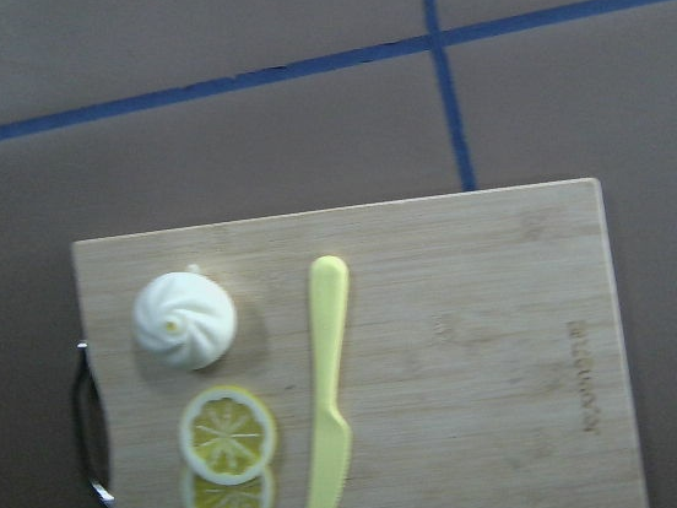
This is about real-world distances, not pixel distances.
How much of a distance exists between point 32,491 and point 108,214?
193mm

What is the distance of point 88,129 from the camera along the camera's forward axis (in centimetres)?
37.9

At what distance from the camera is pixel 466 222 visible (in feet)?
1.153

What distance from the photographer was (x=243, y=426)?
1.156 feet

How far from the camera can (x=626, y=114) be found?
1.179ft

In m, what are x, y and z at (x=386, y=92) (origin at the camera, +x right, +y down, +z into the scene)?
(0.031, -0.104, 0.368)

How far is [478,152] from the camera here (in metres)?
0.365

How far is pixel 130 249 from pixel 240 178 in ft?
0.272

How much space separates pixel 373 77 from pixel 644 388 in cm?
26.3

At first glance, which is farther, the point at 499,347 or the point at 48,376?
the point at 48,376

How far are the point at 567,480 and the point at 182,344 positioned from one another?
246 millimetres

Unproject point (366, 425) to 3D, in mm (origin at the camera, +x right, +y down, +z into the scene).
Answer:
(17, 106, 353)

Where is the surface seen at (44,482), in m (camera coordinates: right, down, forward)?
(-0.196, 0.153, 0.382)

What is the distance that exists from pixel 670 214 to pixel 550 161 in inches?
3.24

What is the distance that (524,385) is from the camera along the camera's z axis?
349 mm

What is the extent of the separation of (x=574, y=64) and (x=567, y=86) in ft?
0.048

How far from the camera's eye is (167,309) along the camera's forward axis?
324 mm

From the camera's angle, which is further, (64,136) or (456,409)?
(64,136)

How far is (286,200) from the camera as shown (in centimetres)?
37.2

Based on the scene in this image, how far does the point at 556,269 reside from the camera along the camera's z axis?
0.348m
